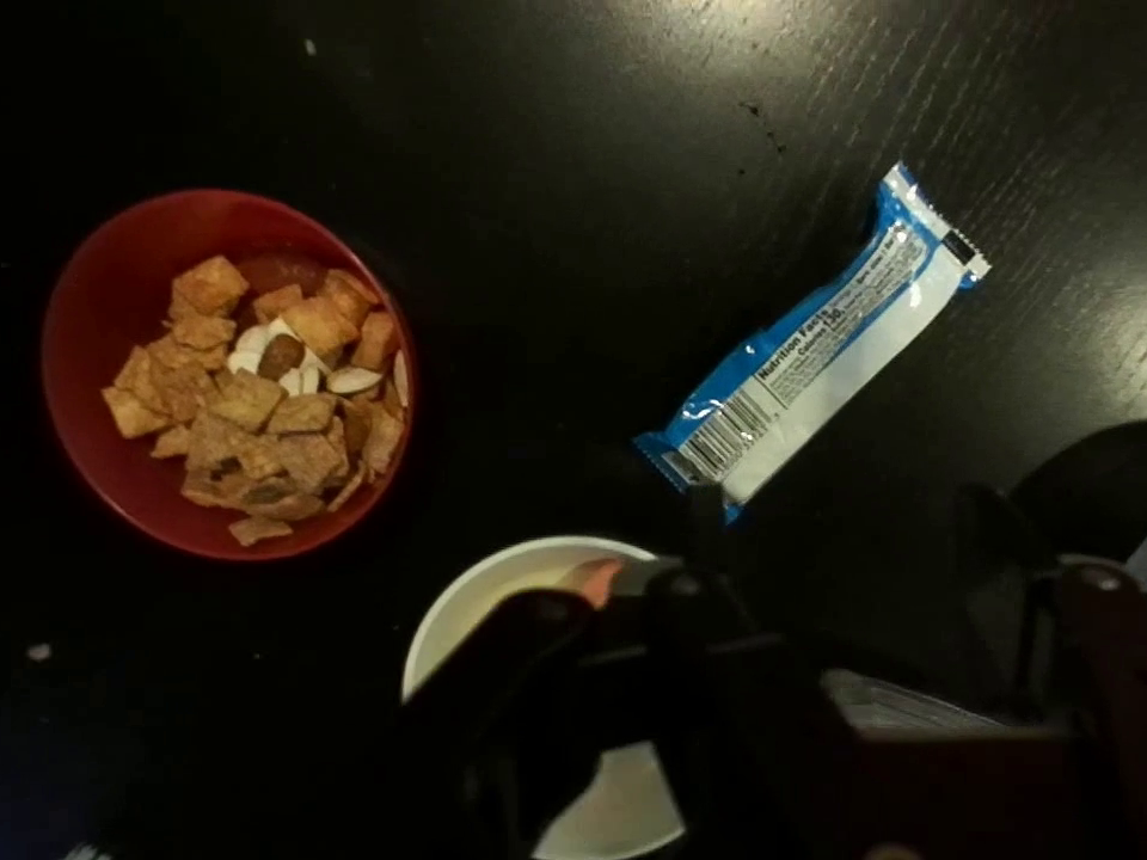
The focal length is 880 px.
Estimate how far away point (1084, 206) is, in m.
0.320
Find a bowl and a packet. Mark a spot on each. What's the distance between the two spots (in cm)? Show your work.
Bowl: at (183, 228), depth: about 29.0 cm
Packet: at (799, 368), depth: about 31.0 cm
Gap in the image plane: about 21.1 cm
Depth gap = 31.0 - 29.0 = 2.0 cm
Straight-line distance = sqrt(gap in the image plane^2 + depth gap^2) = sqrt(21.1^2 + 2.0^2) = 21.2 cm
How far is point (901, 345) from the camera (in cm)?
30.6
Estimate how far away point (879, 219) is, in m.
0.303
